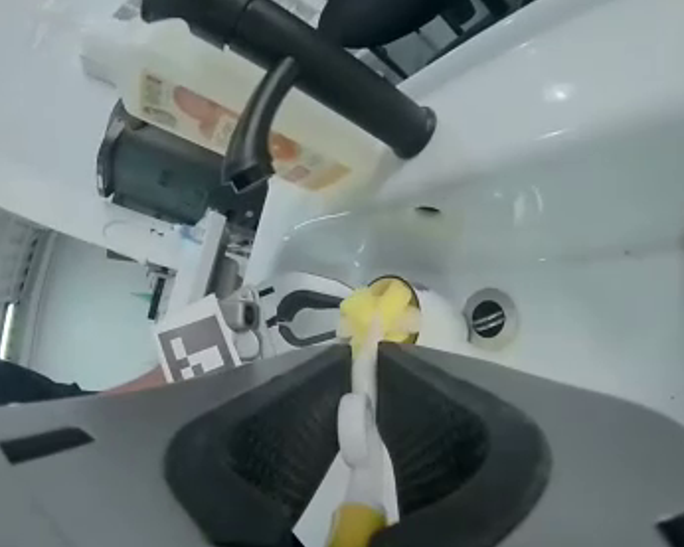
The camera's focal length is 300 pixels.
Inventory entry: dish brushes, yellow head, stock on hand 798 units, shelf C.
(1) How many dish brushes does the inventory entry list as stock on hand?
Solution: 798 units
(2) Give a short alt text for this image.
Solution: Gripper holding a brush over a sink
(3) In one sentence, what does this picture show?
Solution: A gripper holds a brush with a yellow and white handle and a yellow head over a white sink with a black faucet.
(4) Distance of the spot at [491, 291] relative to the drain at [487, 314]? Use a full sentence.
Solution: Between the drain at [487, 314] and the spot at [491, 291], the distance is 2.1cm.
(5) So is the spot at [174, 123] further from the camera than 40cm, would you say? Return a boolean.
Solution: False
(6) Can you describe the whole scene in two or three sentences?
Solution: A gripper with dark pads reaches into a glossy white sink, holding a tool with a yellow head. A black faucet and a large bottle of pale liquid with an orange-patterned label are at the sink's edge. Off to the left are a dark appliance-like object and a card with a black and white square marker.
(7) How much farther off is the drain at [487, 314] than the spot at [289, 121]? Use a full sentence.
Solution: Depth-wise, the drain at [487, 314] exceeds the spot at [289, 121] by 6.1cm.
